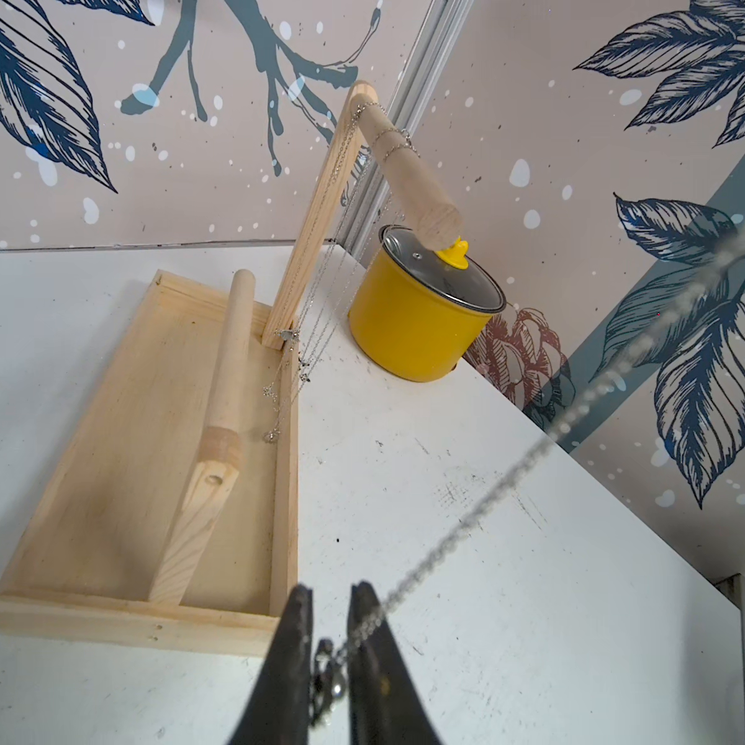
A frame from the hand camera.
Q1. What is the depth value of the yellow pot? Write numbers in words.
A1. eighteen inches

Q2. Is the breadth of the yellow pot smaller than 2.5 inches?
A2. no

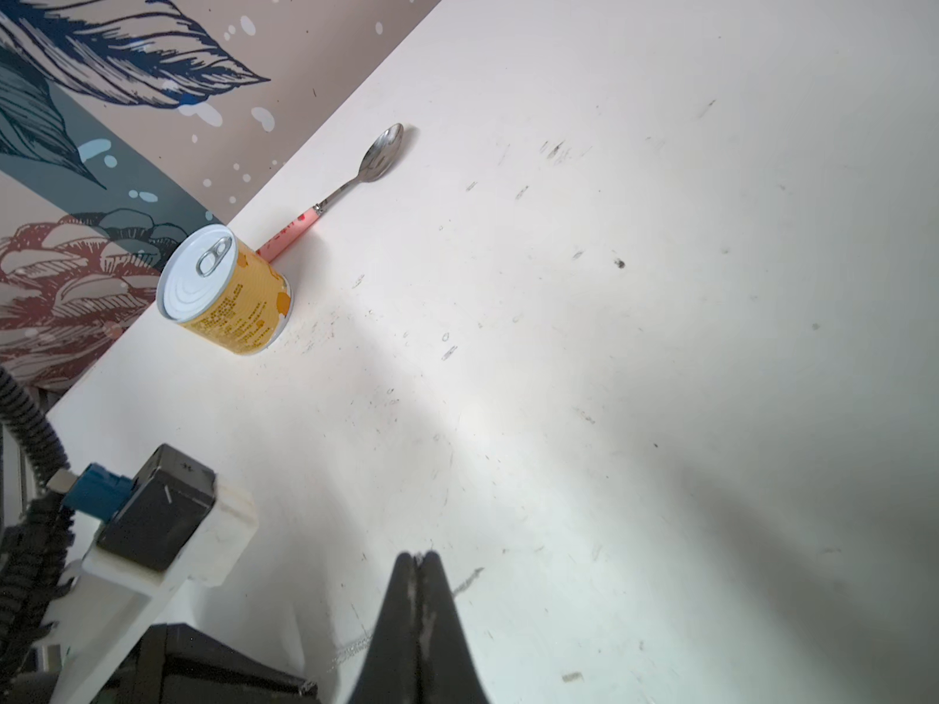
Q3. What is the depth value of the can? Write numbers in words.
A3. eleven inches

Q4. Is the breadth of the can smaller than 5 inches?
A4. yes

